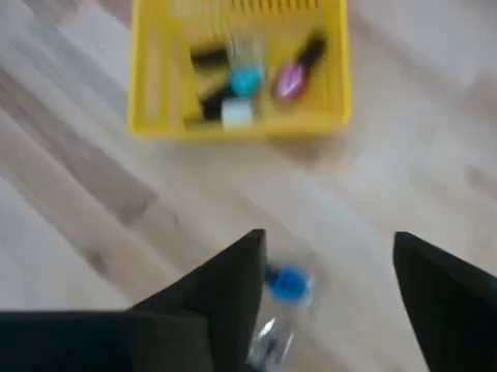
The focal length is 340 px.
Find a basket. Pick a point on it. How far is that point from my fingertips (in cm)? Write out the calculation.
Where the fingertips would meet: pixel (330, 244), depth ≈ 10.9 cm
Basket: pixel (177, 25), depth ≈ 27.3 cm
Forward = object depth - fingertip depth = 27.3 - 10.9 = 16.4 cm
Right of the fingertips ≈ -10.9 cm
Down from the fingertips ≈ -15.1 cm
Straight-line distance = sqrt(forward^2 + right^2 + down^2) = sqrt(16.4^2 + (-10.9)^2 + (-15.1)^2) = 24.8 cm
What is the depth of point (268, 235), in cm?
26.8
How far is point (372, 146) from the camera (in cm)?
26.9
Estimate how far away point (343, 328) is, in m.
0.253
